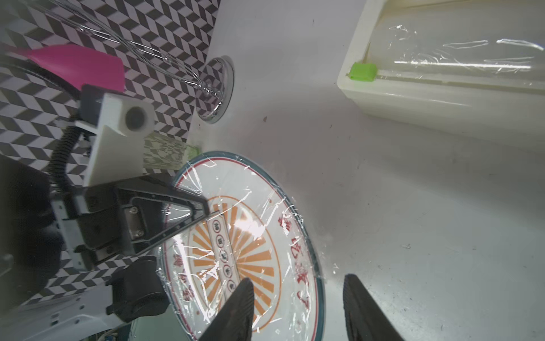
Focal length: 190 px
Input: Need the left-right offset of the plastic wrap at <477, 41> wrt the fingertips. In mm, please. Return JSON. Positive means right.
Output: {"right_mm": 115}
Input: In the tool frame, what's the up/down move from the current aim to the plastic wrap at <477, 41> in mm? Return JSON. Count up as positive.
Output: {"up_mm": 104}
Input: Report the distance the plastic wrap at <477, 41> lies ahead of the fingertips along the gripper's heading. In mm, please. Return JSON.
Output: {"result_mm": 76}
